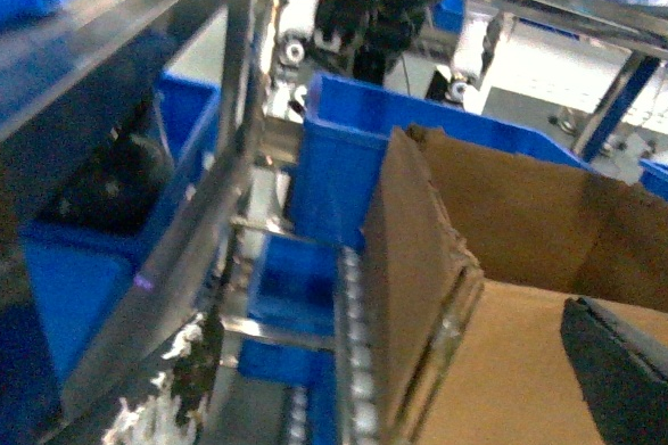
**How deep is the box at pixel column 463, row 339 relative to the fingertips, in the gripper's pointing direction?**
about 12.3 cm

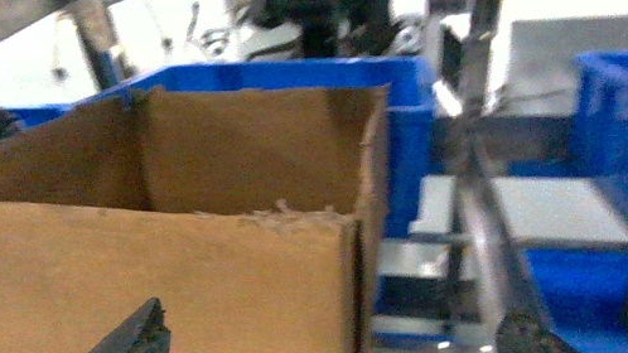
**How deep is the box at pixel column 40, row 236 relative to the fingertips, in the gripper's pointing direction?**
about 18.3 cm

